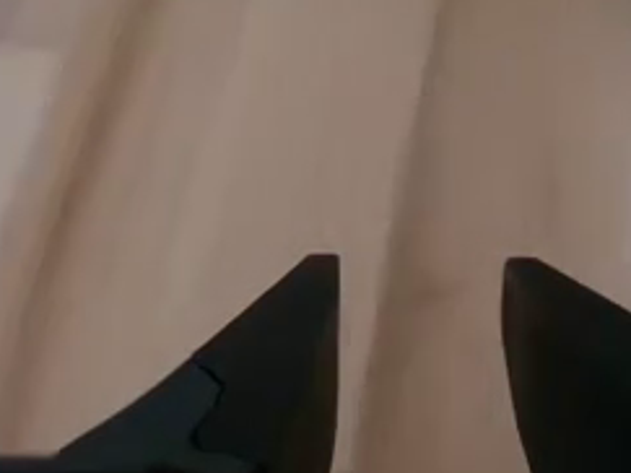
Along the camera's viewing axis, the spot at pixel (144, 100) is 8.1 inches out.
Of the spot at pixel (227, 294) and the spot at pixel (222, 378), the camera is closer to the spot at pixel (222, 378).
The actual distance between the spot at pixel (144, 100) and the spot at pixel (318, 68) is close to 1.7 inches.
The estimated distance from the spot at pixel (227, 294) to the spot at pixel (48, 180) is 2.2 inches.
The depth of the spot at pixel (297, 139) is 7.6 inches.
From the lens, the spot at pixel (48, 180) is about 8.0 inches away.
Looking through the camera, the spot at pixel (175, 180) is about 7.7 inches away.
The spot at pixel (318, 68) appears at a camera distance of 7.8 inches.
